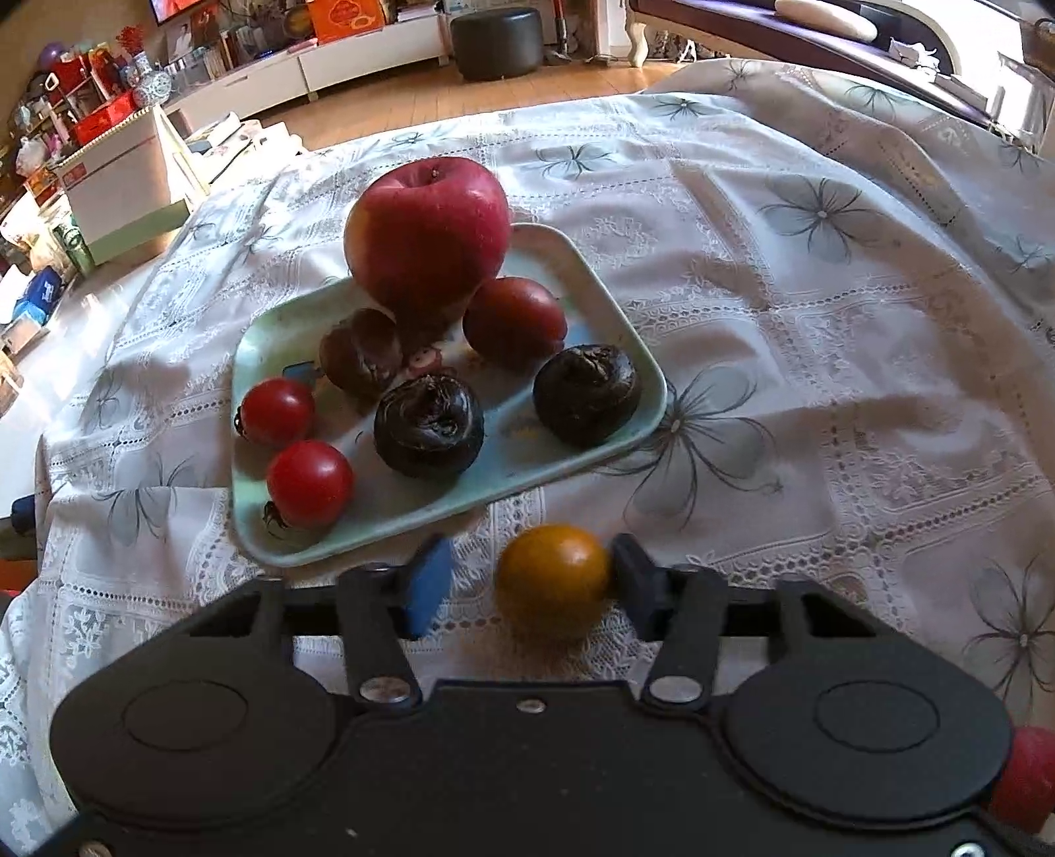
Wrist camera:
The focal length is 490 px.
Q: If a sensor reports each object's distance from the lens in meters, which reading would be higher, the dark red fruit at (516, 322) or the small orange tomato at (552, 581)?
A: the dark red fruit
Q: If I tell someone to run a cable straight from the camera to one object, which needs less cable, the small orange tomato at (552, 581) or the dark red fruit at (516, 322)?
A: the small orange tomato
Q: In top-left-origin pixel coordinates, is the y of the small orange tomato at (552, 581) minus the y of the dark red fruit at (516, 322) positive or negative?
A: positive
